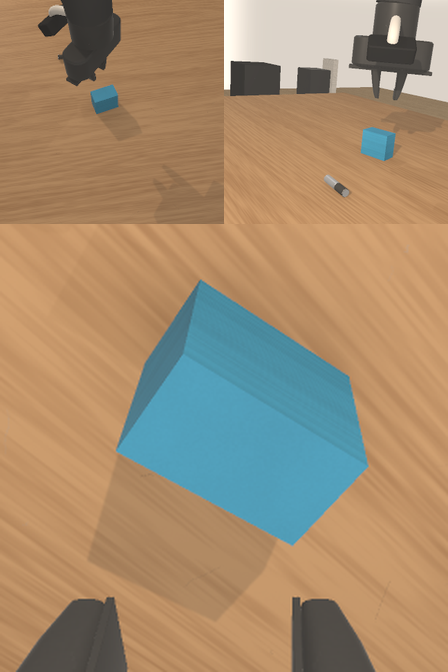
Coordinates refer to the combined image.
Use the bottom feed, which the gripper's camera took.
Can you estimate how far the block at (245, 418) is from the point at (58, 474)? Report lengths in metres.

About 0.084 m.

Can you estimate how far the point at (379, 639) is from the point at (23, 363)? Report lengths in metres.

About 0.150 m.

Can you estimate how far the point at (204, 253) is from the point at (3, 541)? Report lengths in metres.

About 0.114 m.

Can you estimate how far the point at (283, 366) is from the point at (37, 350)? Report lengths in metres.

About 0.067 m.

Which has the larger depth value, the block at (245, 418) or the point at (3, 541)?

The point at (3, 541).

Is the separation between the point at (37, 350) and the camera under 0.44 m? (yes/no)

Yes.

